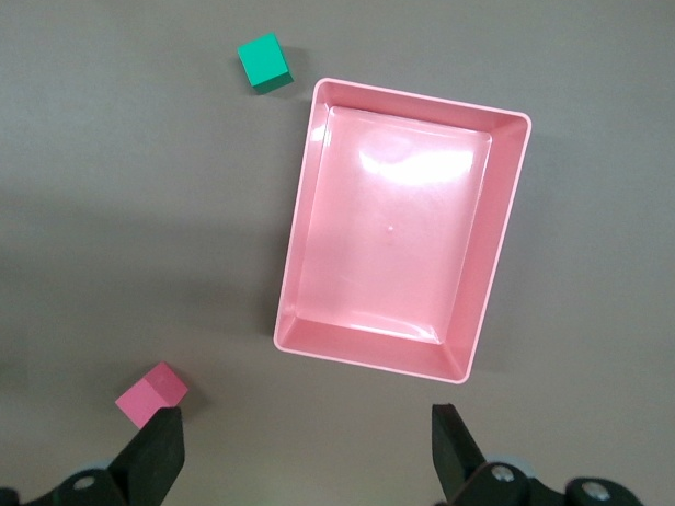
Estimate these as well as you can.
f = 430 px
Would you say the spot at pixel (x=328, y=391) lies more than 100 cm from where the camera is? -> no
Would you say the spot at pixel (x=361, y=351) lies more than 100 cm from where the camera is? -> no
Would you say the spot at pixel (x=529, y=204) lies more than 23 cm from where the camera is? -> yes
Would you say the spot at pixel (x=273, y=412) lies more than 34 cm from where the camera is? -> yes
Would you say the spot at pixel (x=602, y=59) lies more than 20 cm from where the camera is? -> yes
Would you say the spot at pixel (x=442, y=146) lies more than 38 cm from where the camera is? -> yes
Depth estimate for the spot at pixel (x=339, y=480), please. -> 65.5 cm
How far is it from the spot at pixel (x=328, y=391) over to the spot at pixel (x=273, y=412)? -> 9.2 cm
